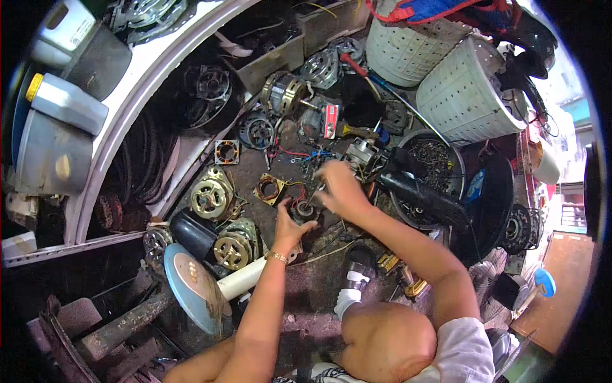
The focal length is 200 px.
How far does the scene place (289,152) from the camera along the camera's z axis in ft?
1.958

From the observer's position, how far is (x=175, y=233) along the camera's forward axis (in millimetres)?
512

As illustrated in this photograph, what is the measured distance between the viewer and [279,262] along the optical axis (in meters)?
0.410

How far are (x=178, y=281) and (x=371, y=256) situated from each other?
0.540m

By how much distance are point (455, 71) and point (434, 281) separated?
487 mm

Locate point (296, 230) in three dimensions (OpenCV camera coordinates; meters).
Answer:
(-0.005, 0.093, 0.473)

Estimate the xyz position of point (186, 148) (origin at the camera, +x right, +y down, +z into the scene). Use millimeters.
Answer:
(-352, -136, 536)

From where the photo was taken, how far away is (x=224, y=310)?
44.4 cm

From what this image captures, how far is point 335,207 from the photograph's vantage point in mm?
380

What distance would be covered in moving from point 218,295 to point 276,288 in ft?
0.679

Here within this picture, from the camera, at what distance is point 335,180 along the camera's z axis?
37.7cm

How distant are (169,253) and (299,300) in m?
0.435

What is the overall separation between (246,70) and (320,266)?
60.6 centimetres

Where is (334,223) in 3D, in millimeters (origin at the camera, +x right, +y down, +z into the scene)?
(108, 95, 589)

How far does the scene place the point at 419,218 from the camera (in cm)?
51.6

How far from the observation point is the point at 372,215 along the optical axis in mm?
360

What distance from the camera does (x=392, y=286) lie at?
57.2cm
